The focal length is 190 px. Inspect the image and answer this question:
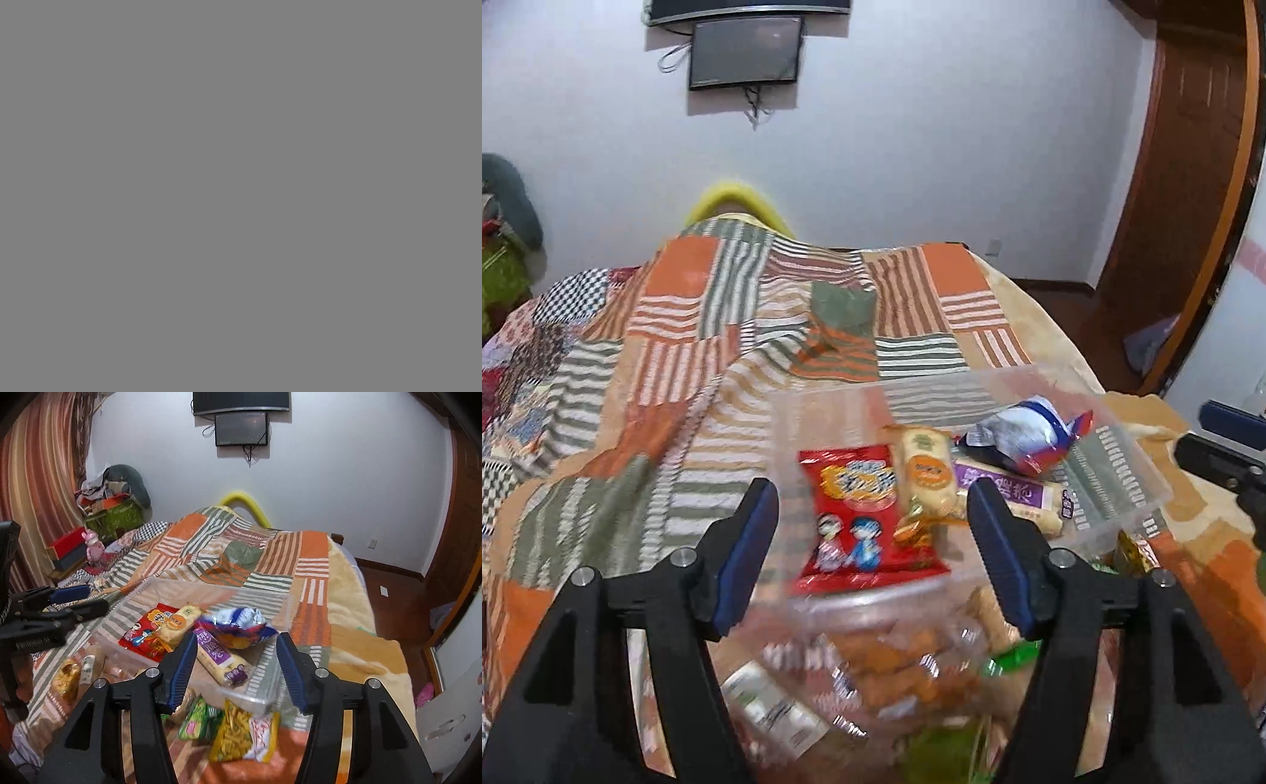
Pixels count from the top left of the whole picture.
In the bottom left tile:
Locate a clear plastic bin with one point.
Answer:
[265,682]

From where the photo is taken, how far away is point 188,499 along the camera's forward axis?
148.2 cm

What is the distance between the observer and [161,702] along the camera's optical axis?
62 millimetres

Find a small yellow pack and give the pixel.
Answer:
(66, 676)

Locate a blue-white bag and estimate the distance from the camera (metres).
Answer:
(241, 624), 0.214 metres

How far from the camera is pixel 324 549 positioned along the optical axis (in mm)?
558

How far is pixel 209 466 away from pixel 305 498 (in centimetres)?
81.4

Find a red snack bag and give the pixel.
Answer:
[144, 633]

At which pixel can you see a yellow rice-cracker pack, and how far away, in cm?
(178, 624), 25.5 cm

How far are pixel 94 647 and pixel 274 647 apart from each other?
0.309m

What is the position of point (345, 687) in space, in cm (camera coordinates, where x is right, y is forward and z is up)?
(5.1, 6.7, -4.4)

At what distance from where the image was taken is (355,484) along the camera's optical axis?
1.070 meters

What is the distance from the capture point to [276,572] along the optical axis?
54.0 centimetres

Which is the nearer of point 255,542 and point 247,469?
point 255,542

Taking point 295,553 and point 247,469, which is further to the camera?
point 247,469

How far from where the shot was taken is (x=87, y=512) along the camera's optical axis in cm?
120.9

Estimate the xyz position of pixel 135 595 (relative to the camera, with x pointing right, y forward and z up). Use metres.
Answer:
(-0.235, 0.394, -0.007)

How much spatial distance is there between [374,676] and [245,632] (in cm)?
20.5

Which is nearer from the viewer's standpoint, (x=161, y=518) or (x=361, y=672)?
(x=361, y=672)

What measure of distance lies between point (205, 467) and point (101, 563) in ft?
3.571

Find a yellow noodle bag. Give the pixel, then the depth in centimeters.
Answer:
(233,736), 13.5 centimeters

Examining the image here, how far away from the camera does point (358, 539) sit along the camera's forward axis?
1.367 m

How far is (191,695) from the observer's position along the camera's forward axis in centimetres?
16.6
